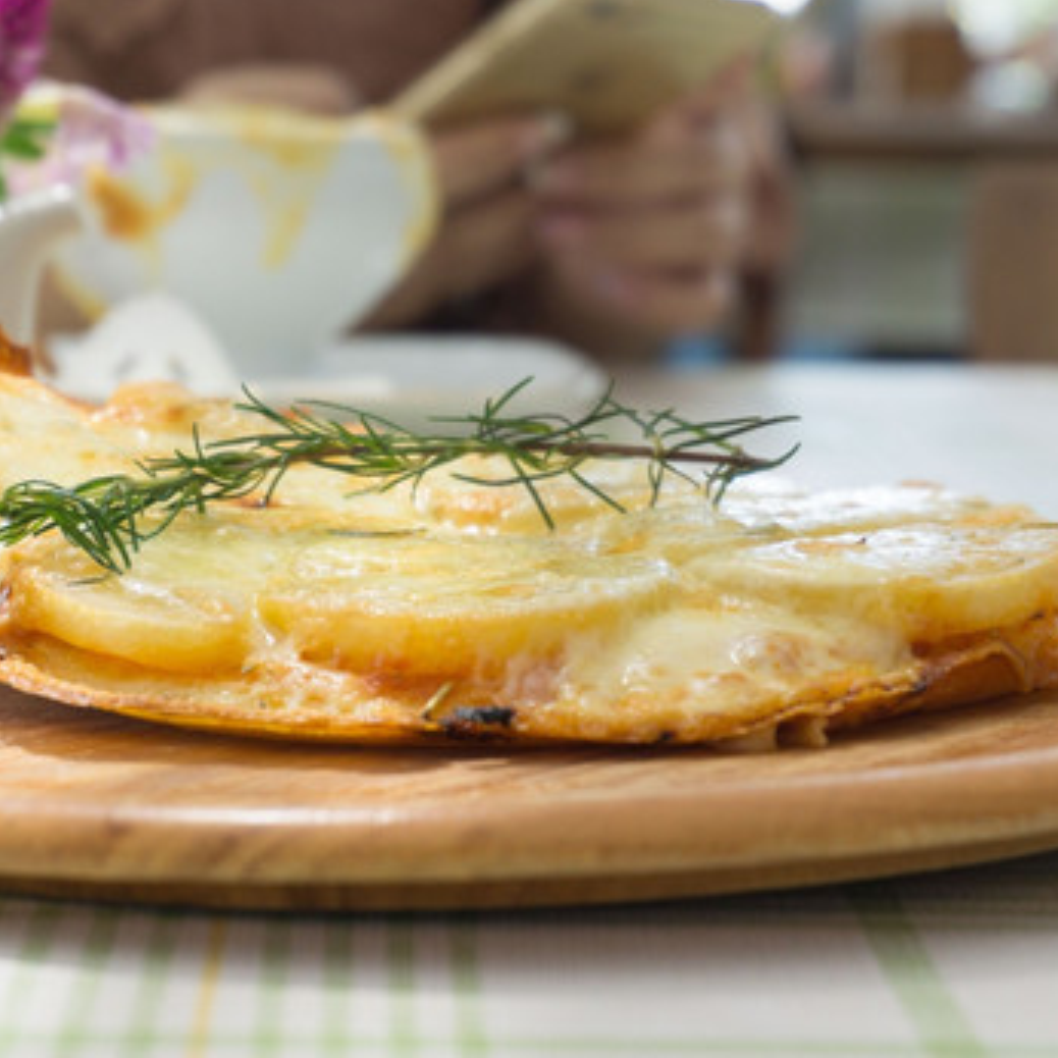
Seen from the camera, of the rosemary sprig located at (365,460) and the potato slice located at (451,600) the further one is the rosemary sprig.
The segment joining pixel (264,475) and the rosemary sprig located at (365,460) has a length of 0.015 m.
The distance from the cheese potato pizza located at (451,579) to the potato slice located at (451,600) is 0.010 m.
